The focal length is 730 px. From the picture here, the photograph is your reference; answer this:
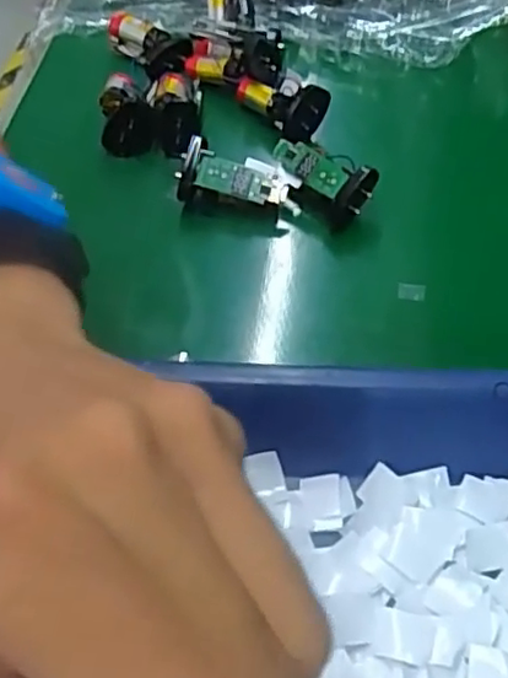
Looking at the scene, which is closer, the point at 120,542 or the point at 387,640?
the point at 120,542

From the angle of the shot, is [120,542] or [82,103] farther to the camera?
[82,103]

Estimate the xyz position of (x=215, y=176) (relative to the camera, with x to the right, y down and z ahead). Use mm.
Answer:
(-18, -79, 351)

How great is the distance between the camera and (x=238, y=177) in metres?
0.350

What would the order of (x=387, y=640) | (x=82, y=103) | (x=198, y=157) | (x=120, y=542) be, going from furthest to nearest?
(x=82, y=103)
(x=198, y=157)
(x=387, y=640)
(x=120, y=542)

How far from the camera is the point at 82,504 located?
123 mm

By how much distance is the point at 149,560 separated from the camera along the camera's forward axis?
0.123m

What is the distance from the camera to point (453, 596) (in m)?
0.254

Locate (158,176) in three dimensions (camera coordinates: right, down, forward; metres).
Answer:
(-0.051, -0.090, 0.400)

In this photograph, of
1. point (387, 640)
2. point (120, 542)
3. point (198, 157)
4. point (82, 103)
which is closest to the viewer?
point (120, 542)

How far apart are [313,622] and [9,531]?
2.21 inches

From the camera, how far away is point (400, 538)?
0.876ft

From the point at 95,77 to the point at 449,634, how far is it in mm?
348

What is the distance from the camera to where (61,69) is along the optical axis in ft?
1.425

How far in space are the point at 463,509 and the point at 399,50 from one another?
0.285m

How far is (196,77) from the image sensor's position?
1.339 ft

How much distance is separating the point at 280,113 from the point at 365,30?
9.0 centimetres

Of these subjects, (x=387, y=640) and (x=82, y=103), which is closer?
(x=387, y=640)

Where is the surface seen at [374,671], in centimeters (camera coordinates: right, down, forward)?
(3.9, 10.3, 24.3)

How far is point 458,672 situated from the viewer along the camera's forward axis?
0.786ft

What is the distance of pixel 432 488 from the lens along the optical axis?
0.276 meters

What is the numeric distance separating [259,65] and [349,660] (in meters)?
0.295

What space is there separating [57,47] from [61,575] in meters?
0.409
